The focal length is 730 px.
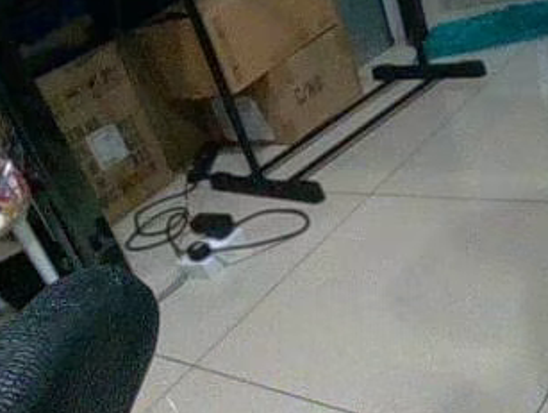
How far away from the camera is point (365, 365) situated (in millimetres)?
1034

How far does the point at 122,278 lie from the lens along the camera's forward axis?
9.6 centimetres

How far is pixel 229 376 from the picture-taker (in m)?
1.12

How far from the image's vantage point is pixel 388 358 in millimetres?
1029

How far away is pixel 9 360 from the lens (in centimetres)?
7.0

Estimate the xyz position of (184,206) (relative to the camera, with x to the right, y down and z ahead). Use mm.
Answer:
(-207, 2, 1747)

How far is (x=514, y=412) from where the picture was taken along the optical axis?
0.87 m

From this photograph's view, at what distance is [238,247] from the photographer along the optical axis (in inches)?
56.89

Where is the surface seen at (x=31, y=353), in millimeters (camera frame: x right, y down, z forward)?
(-23, 14, 71)

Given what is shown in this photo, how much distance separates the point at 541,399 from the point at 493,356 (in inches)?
4.03

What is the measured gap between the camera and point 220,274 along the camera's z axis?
140.5 centimetres

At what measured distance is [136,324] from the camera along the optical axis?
93 mm

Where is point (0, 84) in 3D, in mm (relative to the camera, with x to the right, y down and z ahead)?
(-475, -210, 1325)
